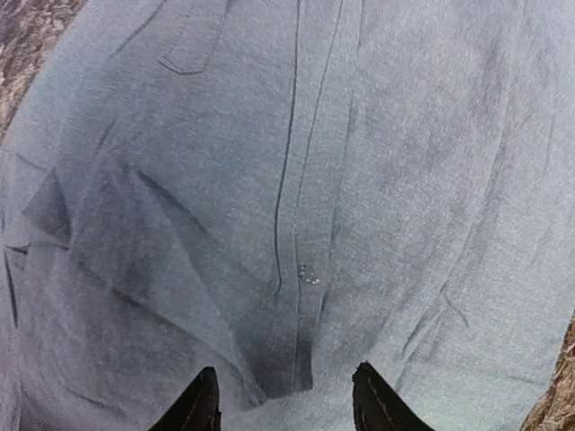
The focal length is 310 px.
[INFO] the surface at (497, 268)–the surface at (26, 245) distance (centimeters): 25.1
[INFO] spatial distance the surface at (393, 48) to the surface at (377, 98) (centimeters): 2.9
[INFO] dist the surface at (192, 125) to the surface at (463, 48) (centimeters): 13.9
